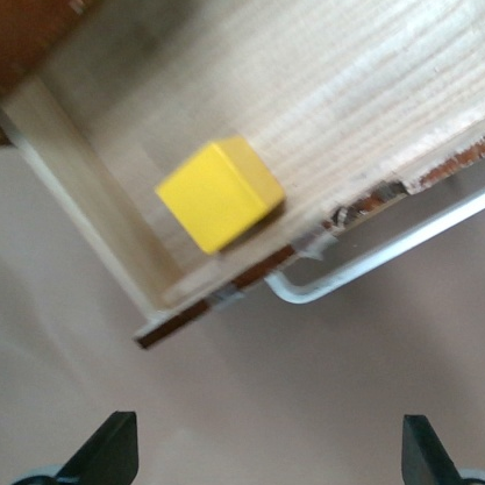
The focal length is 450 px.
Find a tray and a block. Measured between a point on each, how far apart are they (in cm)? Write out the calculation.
Tray: pixel (389, 76), depth ≈ 26.6 cm
Block: pixel (219, 192), depth ≈ 25.6 cm
Difference in the image plane ≈ 12.1 cm
Depth difference = 26.6 − 25.6 = 1.0 cm
Straight-line distance = √(difference in the image plane² + depth difference²) = √(12.1² + 1.0²) = 12.1 cm
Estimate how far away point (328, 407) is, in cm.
47.7
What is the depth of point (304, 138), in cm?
28.6
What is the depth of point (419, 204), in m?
0.394
